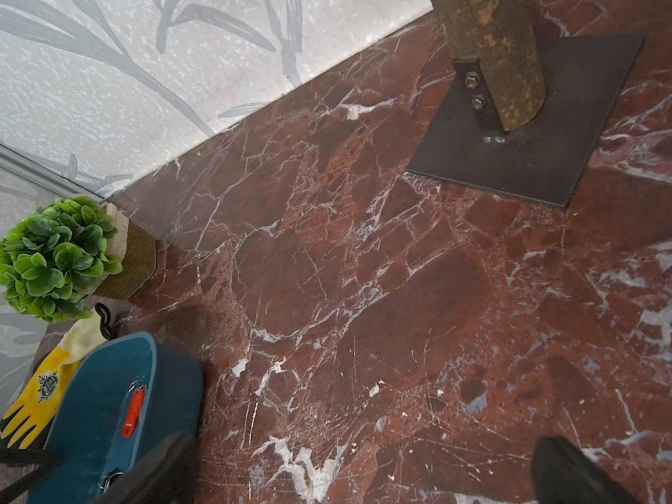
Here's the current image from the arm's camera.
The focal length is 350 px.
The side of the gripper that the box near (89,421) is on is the left.
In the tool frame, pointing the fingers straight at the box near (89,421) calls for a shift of 30.4cm left and 24.6cm down.
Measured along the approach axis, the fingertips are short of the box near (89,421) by 20.3cm.
